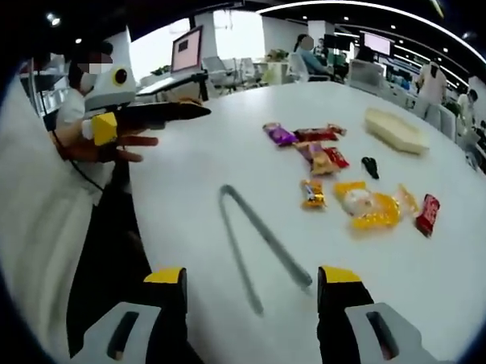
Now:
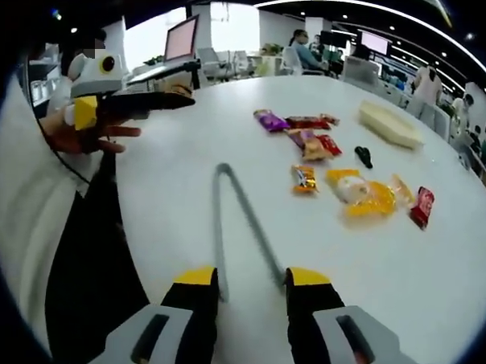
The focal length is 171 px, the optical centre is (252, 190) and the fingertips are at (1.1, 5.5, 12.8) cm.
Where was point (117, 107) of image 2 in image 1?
[132, 117]
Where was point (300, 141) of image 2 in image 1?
[308, 154]
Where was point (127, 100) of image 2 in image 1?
[142, 110]
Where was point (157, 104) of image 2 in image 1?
[173, 115]
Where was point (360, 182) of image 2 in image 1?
[366, 196]
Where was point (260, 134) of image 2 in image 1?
[269, 148]
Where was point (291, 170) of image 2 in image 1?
[301, 185]
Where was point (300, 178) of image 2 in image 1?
[309, 193]
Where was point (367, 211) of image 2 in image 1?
[372, 223]
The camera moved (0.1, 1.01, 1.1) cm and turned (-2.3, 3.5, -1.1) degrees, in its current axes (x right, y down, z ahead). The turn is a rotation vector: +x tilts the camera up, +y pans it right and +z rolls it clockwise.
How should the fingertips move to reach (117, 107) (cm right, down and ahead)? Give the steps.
Same point in image 1: (132, 117)
Lens distortion: too large to triangulate
Depth ≈ 16.0 cm
Right of the camera ≈ -19.0 cm
Down from the camera ≈ -11.6 cm
Offset = (right, down, depth) − fingertips = (-19.0, -11.6, 16.0) − (1.1, 5.5, 12.8) = (-20.1, -17.1, 3.2) cm
Between the fingers? no
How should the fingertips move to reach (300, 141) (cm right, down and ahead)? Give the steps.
Same point in image 1: (308, 154)
Lens distortion: small
With the camera's turn undone = (308, 154) rotated by (2.3, -3.5, 1.1) degrees = (298, 148)
Parallax in y = 148 − 141 = 7 px, too small to triangulate
Depth ≈ 22.7 cm
Right of the camera ≈ 6.7 cm
Down from the camera ≈ -6.9 cm
Offset = (right, down, depth) − fingertips = (6.7, -6.9, 22.7) − (1.1, 5.5, 12.8) = (5.6, -12.4, 9.9) cm
Between the fingers? no
